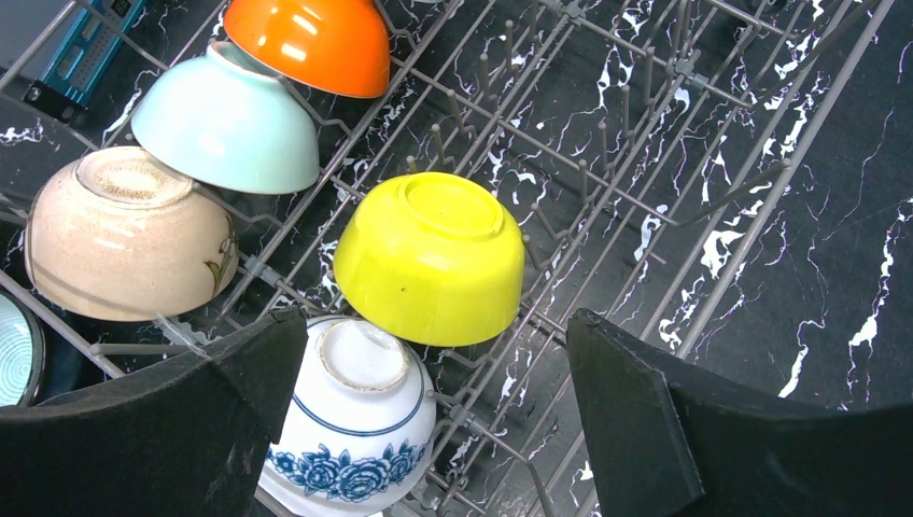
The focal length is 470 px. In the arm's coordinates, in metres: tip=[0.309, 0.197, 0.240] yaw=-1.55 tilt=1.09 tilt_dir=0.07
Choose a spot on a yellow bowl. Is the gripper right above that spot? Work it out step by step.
Yellow bowl: at (429, 250)
Going straight down, the gripper lands at: (454, 336)
Error right in the image: about -0.011 m
Error up in the image: about 0.040 m
Image right, in the arm's axes = (cos(yaw), sin(yaw)) = (cos(-1.55), sin(-1.55)) = (0.021, -1.000)
Image up, in the arm's axes = (-sin(yaw), cos(yaw)) = (1.000, 0.021)
Move = error right * image right + error up * image up = -0.011 * (0.021, -1.000) + 0.040 * (1.000, 0.021) = (0.040, 0.012) m
Target = tip + move = (0.309, 0.197) + (0.040, 0.012) = (0.349, 0.209) m
Distance to move = sqrt(0.040^2 + 0.012^2) = 0.042 m
Lined up (within 0.02 m)? 0.042 >= 0.02, so no
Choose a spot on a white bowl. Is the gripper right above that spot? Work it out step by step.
White bowl: at (350, 457)
Going straight down, the gripper lands at: (454, 336)
Error right in the image: about -0.048 m
Error up in the image: about -0.056 m
Image right, in the arm's axes = (cos(yaw), sin(yaw)) = (cos(-1.55), sin(-1.55)) = (0.021, -1.000)
Image up, in the arm's axes = (-sin(yaw), cos(yaw)) = (1.000, 0.021)
Move = error right * image right + error up * image up = -0.048 * (0.021, -1.000) + (-0.056) * (1.000, 0.021) = (-0.057, 0.047) m
Target = tip + move = (0.309, 0.197) + (-0.057, 0.047) = (0.252, 0.244) m
Distance to move = sqrt((-0.057)^2 + 0.047^2) = 0.074 m
Lined up (within 0.02 m)? 0.074 >= 0.02, so no
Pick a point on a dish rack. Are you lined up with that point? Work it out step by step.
Dish rack: at (454, 101)
Going straight down, the gripper lands at: (454, 336)
Error right in the image: about -0.004 m
Error up in the image: about 0.167 m
Image right, in the arm's axes = (cos(yaw), sin(yaw)) = (cos(-1.55), sin(-1.55)) = (0.021, -1.000)
Image up, in the arm's axes = (-sin(yaw), cos(yaw)) = (1.000, 0.021)
Move = error right * image right + error up * image up = -0.004 * (0.021, -1.000) + 0.167 * (1.000, 0.021) = (0.167, 0.008) m
Target = tip + move = (0.309, 0.197) + (0.167, 0.008) = (0.476, 0.205) m
Distance to move = sqrt(0.167^2 + 0.008^2) = 0.167 m
Lined up (within 0.02 m)? 0.167 >= 0.02, so no
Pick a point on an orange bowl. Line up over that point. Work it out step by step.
Orange bowl: at (318, 40)
Going straight down, the gripper lands at: (454, 336)
Error right in the image: about -0.086 m
Error up in the image: about 0.187 m
Image right, in the arm's axes = (cos(yaw), sin(yaw)) = (cos(-1.55), sin(-1.55)) = (0.021, -1.000)
Image up, in the arm's axes = (-sin(yaw), cos(yaw)) = (1.000, 0.021)
Move = error right * image right + error up * image up = -0.086 * (0.021, -1.000) + 0.187 * (1.000, 0.021) = (0.185, 0.090) m
Target = tip + move = (0.309, 0.197) + (0.185, 0.090) = (0.494, 0.287) m
Distance to move = sqrt(0.185^2 + 0.090^2) = 0.206 m
Lined up before moving (within 0.02 m)? 0.206 >= 0.02, so no
